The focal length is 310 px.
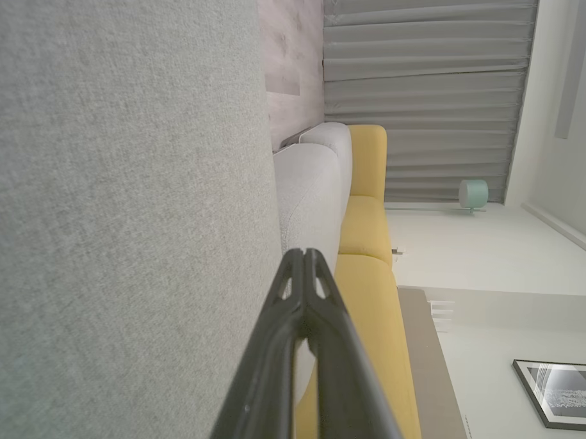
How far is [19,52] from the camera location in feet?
0.331

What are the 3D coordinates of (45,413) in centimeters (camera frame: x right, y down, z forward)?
(-9.0, 7.0, 10.8)

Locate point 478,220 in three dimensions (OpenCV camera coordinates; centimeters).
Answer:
(178.4, 0.9, 294.6)

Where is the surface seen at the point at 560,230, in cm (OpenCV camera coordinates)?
(229.8, 9.3, 256.6)

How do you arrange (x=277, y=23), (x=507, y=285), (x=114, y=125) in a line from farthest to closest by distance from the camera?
1. (x=507, y=285)
2. (x=277, y=23)
3. (x=114, y=125)

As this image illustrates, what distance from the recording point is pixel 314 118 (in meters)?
2.740

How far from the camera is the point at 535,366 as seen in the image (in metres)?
1.537

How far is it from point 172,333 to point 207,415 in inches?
3.21

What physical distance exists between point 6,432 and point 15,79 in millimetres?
115

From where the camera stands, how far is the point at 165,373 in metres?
0.170

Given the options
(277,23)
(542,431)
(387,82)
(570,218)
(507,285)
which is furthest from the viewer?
(387,82)

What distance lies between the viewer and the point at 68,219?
118 millimetres

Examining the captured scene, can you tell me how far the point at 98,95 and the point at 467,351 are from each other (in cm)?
206.8

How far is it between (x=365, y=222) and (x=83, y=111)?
2.125 m

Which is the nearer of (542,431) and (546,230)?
(542,431)

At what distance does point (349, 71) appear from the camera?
3.197 metres

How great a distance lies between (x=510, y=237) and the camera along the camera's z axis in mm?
2554

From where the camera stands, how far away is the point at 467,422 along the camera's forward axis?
1.300m

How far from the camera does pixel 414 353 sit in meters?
1.392

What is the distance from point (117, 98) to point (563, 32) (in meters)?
3.751

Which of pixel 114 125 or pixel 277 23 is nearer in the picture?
pixel 114 125

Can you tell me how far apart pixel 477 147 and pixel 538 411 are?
257.8 centimetres
